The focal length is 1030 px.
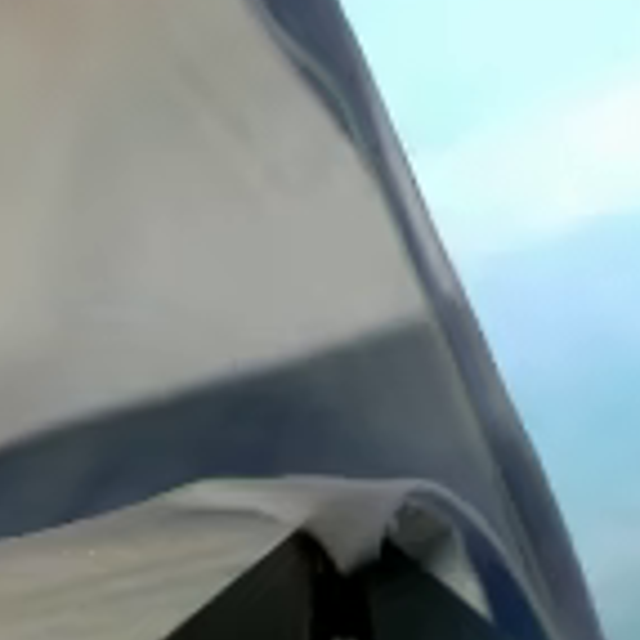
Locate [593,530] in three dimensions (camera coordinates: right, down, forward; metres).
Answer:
(0.058, 0.044, 0.214)

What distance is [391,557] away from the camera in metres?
0.146

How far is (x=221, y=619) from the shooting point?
12.2 centimetres

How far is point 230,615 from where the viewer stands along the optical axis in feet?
0.404

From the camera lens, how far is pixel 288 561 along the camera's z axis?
14.3cm

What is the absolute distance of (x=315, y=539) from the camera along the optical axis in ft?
0.502

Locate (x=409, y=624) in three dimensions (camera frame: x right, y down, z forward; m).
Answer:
(0.011, 0.037, 0.122)

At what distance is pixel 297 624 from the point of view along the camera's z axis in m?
0.124

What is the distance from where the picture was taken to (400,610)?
12.6 centimetres

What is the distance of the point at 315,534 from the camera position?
0.155 m

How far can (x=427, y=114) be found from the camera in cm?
20.3

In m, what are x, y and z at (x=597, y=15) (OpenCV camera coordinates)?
(0.049, -0.054, 0.188)
